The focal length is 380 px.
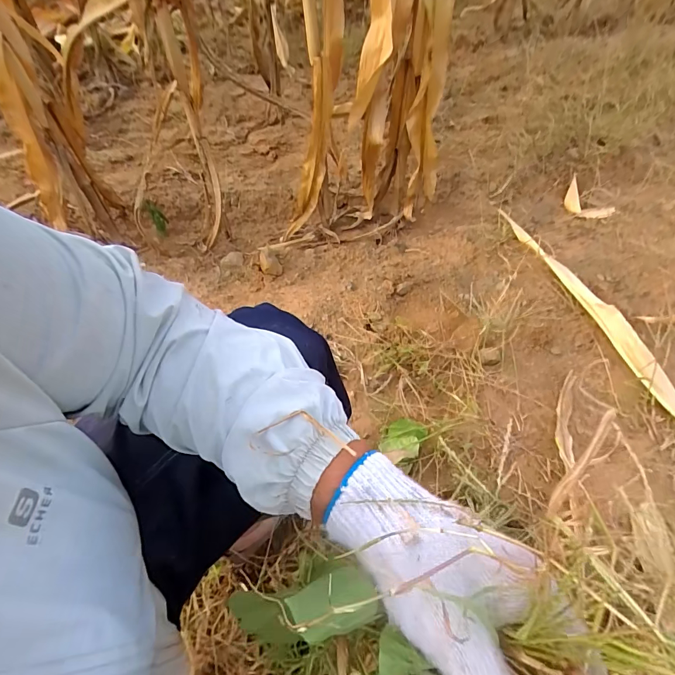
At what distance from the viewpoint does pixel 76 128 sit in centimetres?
97.2

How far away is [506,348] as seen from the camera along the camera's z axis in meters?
0.857

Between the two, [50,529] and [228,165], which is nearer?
[50,529]

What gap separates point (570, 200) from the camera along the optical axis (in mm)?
1245

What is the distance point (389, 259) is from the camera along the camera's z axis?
1039 mm

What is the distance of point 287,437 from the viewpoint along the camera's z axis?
0.234 meters

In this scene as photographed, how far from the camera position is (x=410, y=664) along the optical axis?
0.187 meters

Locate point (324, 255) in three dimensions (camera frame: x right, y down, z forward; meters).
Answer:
(-0.037, -0.232, 1.083)

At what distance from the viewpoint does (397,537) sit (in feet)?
0.664

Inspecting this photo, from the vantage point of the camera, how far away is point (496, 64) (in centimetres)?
196.6

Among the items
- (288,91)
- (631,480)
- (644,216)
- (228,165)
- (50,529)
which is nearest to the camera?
(50,529)

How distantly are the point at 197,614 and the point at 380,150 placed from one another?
1044 mm

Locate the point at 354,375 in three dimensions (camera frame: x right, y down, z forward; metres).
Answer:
(0.037, 0.083, 0.845)

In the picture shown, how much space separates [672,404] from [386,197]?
90.7 centimetres

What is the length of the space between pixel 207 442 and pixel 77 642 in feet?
0.372

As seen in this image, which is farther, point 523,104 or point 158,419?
point 523,104

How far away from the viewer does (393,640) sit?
7.66 inches

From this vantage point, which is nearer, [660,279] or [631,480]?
[631,480]

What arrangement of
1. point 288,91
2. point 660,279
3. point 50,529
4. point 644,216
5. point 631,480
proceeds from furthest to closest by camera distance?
point 288,91
point 644,216
point 660,279
point 631,480
point 50,529

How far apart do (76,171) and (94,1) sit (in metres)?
0.400

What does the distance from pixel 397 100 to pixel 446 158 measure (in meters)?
0.566

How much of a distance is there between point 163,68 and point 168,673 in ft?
8.456

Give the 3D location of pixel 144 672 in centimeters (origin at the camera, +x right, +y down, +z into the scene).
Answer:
(-11.1, 19.2, 22.0)
